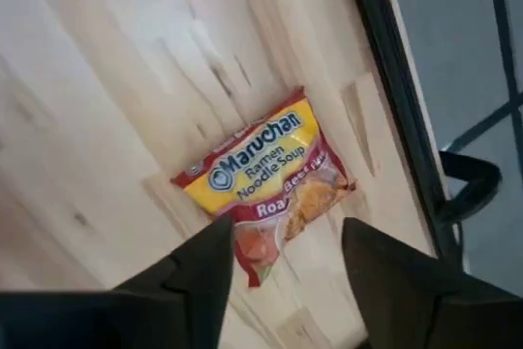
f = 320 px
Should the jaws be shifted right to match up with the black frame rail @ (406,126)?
yes
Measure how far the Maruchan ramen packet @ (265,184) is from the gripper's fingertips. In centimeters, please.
~14.2 cm
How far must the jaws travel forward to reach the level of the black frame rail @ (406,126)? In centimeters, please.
~24.2 cm
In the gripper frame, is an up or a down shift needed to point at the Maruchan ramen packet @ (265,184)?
down
